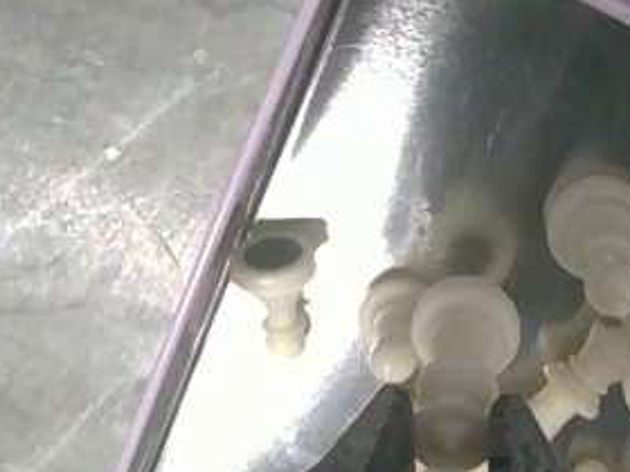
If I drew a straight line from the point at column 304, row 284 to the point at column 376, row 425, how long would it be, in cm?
6.1
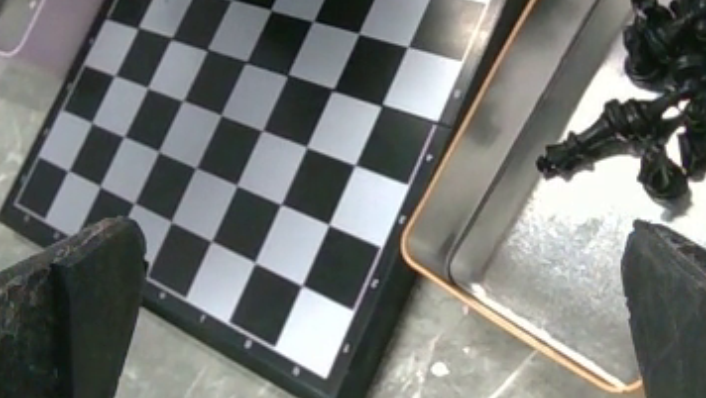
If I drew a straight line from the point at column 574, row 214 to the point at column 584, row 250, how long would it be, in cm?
1.7
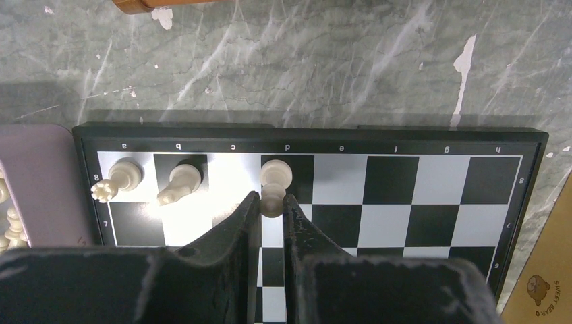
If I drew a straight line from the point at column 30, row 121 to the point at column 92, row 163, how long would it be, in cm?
5.2
